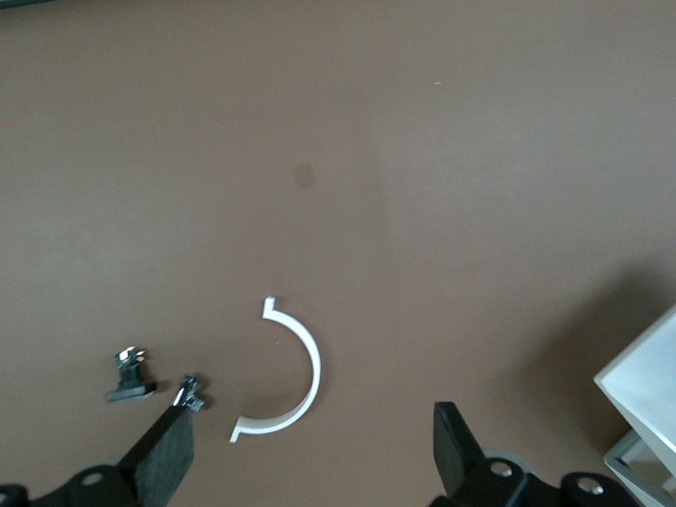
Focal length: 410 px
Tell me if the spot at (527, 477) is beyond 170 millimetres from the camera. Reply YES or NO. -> NO.
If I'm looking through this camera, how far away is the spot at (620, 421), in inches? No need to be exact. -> About 22 inches.
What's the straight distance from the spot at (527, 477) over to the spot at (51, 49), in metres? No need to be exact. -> approx 0.67 metres
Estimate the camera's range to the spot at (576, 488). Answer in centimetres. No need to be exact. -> Roughly 9 centimetres.
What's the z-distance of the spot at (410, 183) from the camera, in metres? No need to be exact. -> The camera is 0.54 metres from the spot at (410, 183).
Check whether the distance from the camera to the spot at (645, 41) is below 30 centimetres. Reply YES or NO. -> NO.
